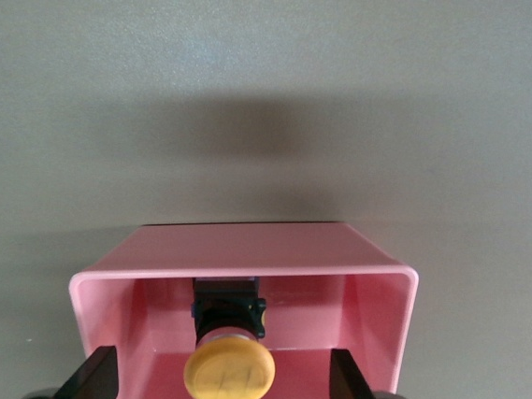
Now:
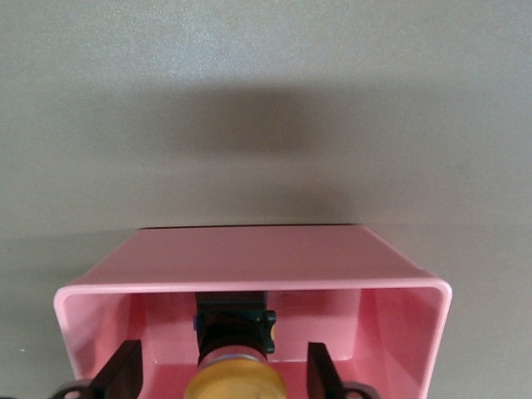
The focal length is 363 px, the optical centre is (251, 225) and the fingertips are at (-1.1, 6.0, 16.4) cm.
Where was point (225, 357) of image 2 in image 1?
[220, 336]
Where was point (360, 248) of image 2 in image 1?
[341, 241]
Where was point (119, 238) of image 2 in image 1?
[122, 234]
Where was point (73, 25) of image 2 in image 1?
[84, 42]
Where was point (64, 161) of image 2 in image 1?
[73, 163]
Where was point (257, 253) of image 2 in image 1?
[250, 245]
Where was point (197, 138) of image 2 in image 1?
[195, 143]
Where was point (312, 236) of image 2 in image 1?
[299, 232]
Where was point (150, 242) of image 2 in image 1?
[152, 236]
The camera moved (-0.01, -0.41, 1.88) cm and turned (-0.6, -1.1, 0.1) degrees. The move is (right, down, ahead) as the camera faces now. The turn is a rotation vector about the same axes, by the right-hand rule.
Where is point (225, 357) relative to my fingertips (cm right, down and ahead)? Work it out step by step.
In image 1: (220, 336)
Lens distortion: small
Corrected for the turn = (220, 336) rotated by (0.6, 1.1, -0.1) degrees = (227, 332)
Disparity in y = 332 − 357 = -25 px
Pixels from centre = 332 − 225 = 107 px
Depth = (focal length × move down − pixels from centre × move ahead) ÷ disparity = (363 × (-0.41) − 107 × 1.88) ÷ (-25) = (-148.83 − 201.16) ÷ (-25) = -349.99 ÷ (-25) = 14.0 cm
Right of the camera = (x − centre x) × depth ÷ focal length = (225 − 251) × 14.0 ÷ 363 = -1.0 cm
Down from the camera = (y − centre y) × depth ÷ focal length = (357 − 225) × 14.0 ÷ 363 = 5.1 cm
From the fingertips = (right, down, depth) − fingertips = (-1.0, 5.1, 14.0) − (-1.1, 6.0, 16.4) = (0.1, -0.9, -2.4) cm
If I closed now, would that point be between the fingertips? maybe
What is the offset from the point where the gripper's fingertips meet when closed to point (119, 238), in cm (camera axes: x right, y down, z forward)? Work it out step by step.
In image 1: (122, 234)
Lens distortion: small
Corrected for the turn = (122, 234) rotated by (0.6, 1.1, -0.1) degrees = (130, 230)
Disparity in x = 130 − 119 = 11 px
Pixels from centre = 130 − 251 = -121 px
Depth = (focal length × move right − pixels from centre × move ahead) ÷ disparity = (363 × (-0.01) − (-121) × 1.88) ÷ 11 = (-3.63 − (-227.48)) ÷ 11 = 223.85 ÷ 11 = 20.3 cm
Right of the camera = (x − centre x) × depth ÷ focal length = (119 − 251) × 20.3 ÷ 363 = -7.4 cm
Down from the camera = (y − centre y) × depth ÷ focal length = (238 − 225) × 20.3 ÷ 363 = 0.7 cm
From the fingertips = (right, down, depth) − fingertips = (-7.4, 0.7, 20.3) − (-1.1, 6.0, 16.4) = (-6.3, -5.3, 3.9) cm
If I closed now, would that point be between the fingertips? no
